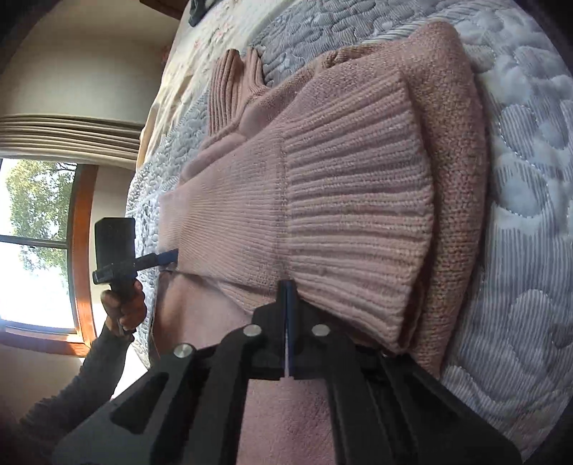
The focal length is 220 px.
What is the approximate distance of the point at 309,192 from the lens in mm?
116

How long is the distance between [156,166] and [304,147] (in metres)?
0.580

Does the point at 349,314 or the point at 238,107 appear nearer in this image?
the point at 349,314

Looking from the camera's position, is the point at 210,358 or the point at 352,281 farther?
the point at 352,281

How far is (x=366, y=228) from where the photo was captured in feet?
0.307

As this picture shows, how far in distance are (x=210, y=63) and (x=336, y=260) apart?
51.5 centimetres

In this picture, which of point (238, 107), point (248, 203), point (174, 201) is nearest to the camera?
point (248, 203)

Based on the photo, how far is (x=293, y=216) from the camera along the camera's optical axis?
0.414 feet

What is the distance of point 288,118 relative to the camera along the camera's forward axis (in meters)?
0.127

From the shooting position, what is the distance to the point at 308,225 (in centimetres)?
11.8

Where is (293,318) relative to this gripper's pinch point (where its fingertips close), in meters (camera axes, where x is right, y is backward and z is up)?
(0.001, 0.032, -0.003)

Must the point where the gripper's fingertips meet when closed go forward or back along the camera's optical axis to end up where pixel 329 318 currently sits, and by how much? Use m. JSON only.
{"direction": "back", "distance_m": 0.029}

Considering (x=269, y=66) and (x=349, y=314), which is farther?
(x=269, y=66)

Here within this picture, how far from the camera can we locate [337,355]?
0.071m

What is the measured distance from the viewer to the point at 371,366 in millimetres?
70

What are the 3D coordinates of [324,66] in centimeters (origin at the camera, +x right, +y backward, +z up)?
(2.1, -9.7, 9.6)

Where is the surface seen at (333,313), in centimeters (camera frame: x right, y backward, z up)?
(2.2, -10.0, -3.8)

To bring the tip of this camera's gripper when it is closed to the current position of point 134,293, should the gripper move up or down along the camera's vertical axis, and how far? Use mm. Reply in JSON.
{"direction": "down", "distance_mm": 66}

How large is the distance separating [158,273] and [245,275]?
0.334m

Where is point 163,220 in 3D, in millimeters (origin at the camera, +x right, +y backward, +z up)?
(-245, -383, 26)

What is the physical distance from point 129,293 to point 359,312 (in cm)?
37.0

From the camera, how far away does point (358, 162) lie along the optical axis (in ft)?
0.302

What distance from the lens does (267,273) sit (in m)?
0.143

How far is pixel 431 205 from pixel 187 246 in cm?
27.8

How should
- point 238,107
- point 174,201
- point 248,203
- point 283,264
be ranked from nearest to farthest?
point 283,264, point 248,203, point 238,107, point 174,201

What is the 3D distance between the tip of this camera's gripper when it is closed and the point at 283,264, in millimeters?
19

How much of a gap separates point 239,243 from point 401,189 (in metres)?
0.126
